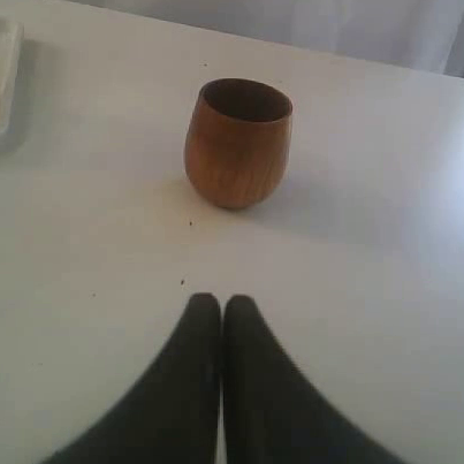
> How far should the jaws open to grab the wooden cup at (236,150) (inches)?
around 2.9 inches
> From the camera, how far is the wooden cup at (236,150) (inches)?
around 15.1 inches
